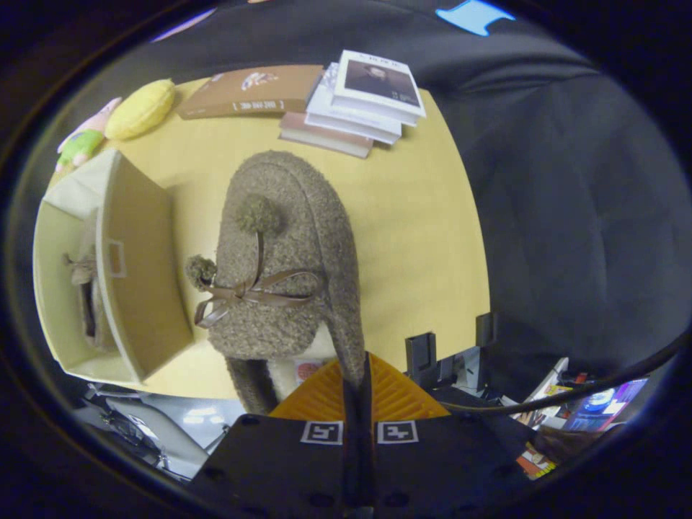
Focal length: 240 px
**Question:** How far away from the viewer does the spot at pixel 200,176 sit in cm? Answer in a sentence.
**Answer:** In camera coordinates, the spot at pixel 200,176 has a depth of 32.0 cm.

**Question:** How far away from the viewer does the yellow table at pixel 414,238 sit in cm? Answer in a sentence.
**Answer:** In camera coordinates, the yellow table at pixel 414,238 has a depth of 39.9 cm.

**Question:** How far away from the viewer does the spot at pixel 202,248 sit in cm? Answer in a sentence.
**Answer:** In camera coordinates, the spot at pixel 202,248 has a depth of 30.9 cm.

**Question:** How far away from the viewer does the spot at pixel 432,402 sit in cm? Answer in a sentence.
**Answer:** In camera coordinates, the spot at pixel 432,402 has a depth of 7.8 cm.

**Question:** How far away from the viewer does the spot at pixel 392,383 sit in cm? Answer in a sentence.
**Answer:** In camera coordinates, the spot at pixel 392,383 has a depth of 10.0 cm.

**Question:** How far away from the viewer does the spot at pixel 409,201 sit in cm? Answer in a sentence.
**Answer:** In camera coordinates, the spot at pixel 409,201 has a depth of 40.9 cm.

